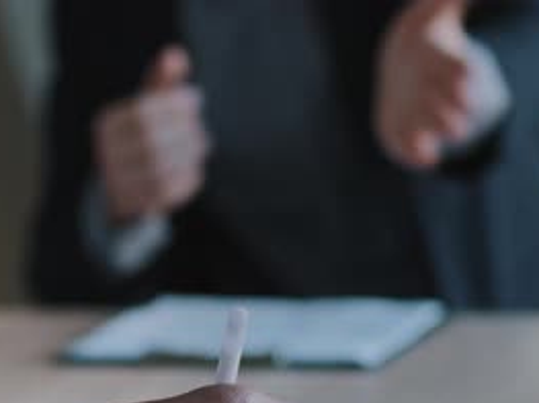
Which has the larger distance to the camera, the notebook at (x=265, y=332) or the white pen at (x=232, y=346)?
The more distant is the notebook.

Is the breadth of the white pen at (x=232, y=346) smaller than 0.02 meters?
yes

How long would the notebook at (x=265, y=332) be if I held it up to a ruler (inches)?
That's around 9.6 inches.

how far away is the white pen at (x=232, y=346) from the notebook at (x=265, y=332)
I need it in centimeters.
Around 49.7 centimeters.

